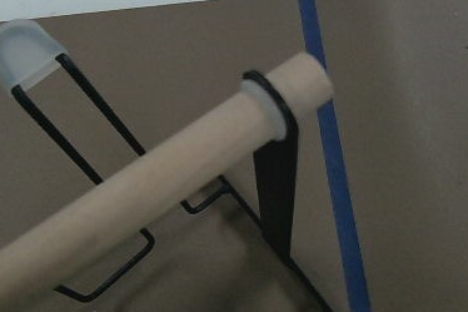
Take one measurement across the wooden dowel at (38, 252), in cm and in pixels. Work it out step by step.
True span ≈ 1.3 cm
Edge pixels: (26, 233), (59, 282)
Apparent span = √((59 − 26)² + (282 − 233)²) = 59 px
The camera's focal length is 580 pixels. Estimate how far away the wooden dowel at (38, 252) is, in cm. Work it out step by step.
Depth = focal length × true span ÷ apparent span = 580 × 1.3 ÷ 59 = 12.8 cm
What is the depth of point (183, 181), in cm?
13.4
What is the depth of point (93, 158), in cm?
33.1
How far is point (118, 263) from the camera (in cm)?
30.2
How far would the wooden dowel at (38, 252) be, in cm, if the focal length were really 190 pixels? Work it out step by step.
Depth = focal length × true span ÷ apparent span = 190 × 1.3 ÷ 59 = 4.2 cm
